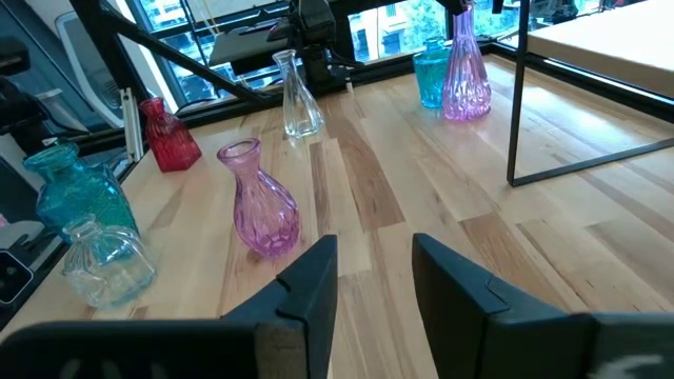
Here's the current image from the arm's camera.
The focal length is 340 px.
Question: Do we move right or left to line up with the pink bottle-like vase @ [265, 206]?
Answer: Easy: left.

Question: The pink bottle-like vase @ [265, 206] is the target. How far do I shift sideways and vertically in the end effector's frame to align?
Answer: You'd move 8.0 centimeters left and 6.5 centimeters down.

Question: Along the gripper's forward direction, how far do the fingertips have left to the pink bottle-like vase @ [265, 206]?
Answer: 18.4 centimeters forward.

